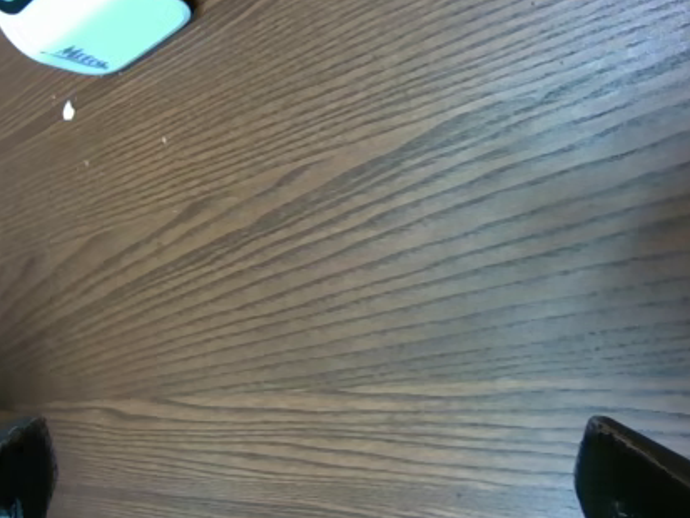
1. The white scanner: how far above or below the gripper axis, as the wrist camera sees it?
up by 0.070 m
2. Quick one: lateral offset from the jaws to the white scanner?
left by 0.111 m
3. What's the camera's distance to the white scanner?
0.259 m
